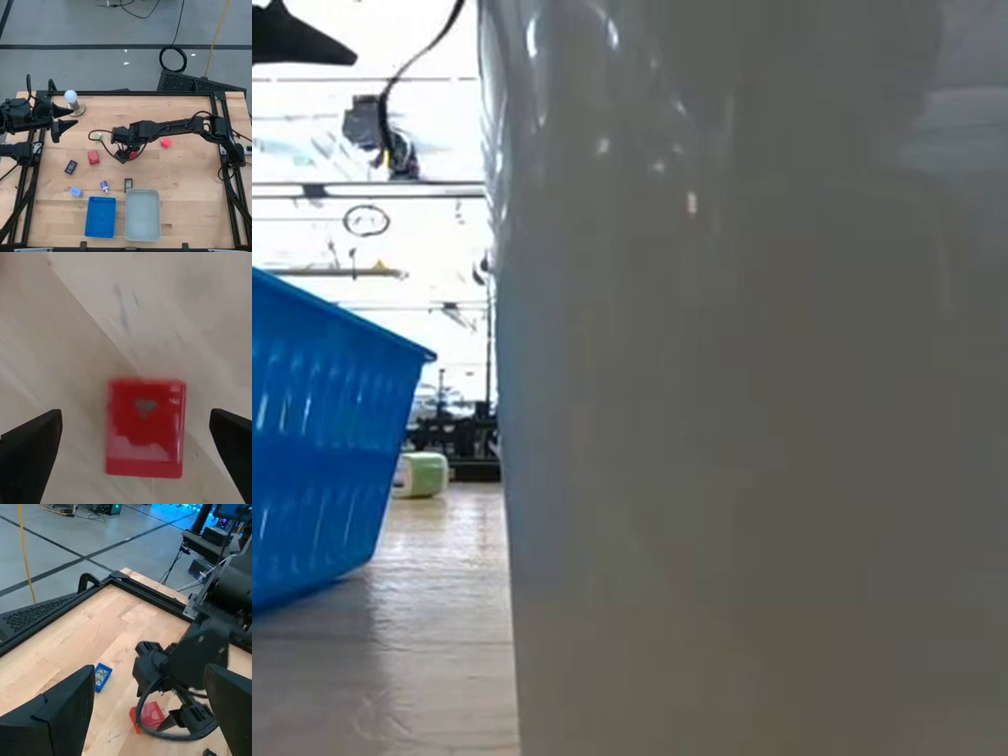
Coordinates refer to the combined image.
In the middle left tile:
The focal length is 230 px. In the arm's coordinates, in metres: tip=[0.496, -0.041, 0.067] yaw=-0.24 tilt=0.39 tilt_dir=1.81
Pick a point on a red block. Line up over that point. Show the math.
Red block: at (144, 426)
Spot straight below the gripper: (138, 410)
Error right in the image: about 0.003 m
Error up in the image: about -0.009 m
Image right, in the arm's axes = (cos(yaw), sin(yaw)) = (cos(-0.24), sin(-0.24)) = (0.971, -0.238)
Image up, in the arm's axes = (-sin(yaw), cos(yaw)) = (0.238, 0.971)
Move = error right * image right + error up * image up = 0.003 * (0.971, -0.238) + (-0.009) * (0.238, 0.971) = (0.001, -0.009) m
New position = tip + move = (0.496, -0.041) + (0.001, -0.009) = (0.497, -0.050) m
Length of the move = sqrt(0.001^2 + (-0.009)^2) = 0.009 m
Lined up already (within 0.02 m)? 0.009 < 0.02, so yes
